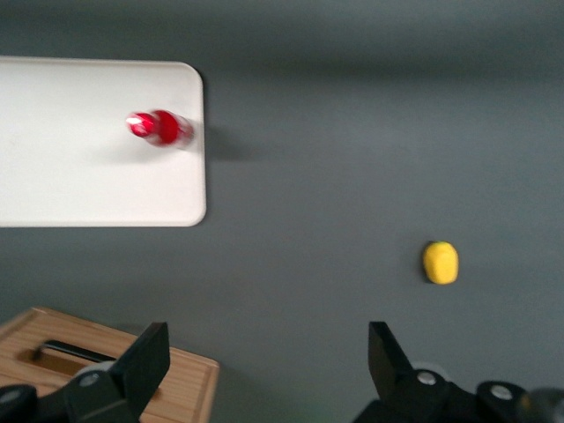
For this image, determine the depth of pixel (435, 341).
about 66.8 cm
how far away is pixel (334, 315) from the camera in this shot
about 64.1 cm
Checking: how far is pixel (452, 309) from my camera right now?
about 65.9 cm
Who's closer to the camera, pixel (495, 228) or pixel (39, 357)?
pixel (39, 357)
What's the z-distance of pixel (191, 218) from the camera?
about 58.6 cm
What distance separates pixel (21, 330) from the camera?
about 52.3 cm
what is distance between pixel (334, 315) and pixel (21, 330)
about 51.6 cm
